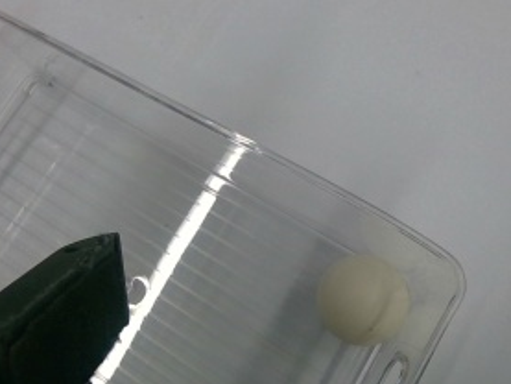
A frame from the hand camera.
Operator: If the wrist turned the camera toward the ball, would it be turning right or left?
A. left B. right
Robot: B
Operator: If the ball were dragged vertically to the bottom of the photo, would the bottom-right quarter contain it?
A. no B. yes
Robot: B
